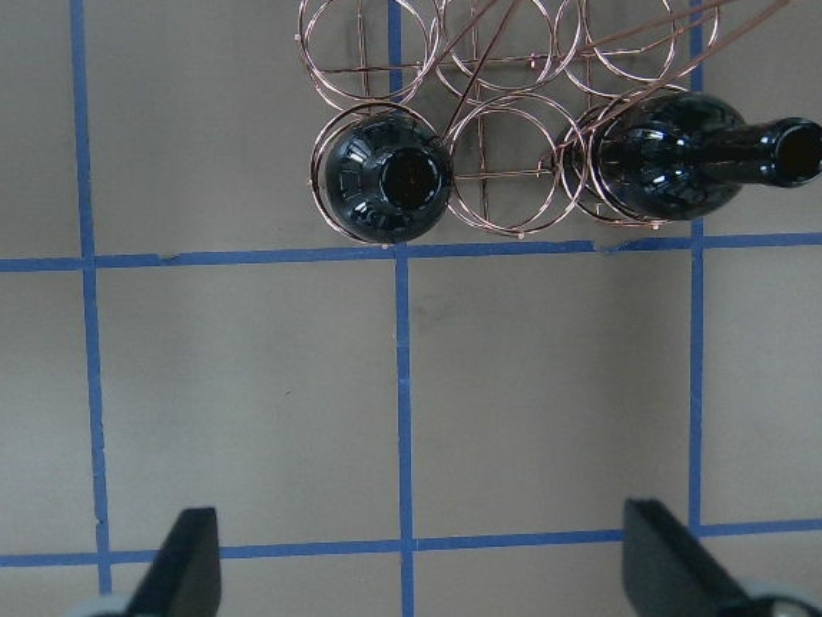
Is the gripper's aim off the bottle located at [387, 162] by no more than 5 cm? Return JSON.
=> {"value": false}
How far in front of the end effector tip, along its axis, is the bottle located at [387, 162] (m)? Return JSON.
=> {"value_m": 0.113}
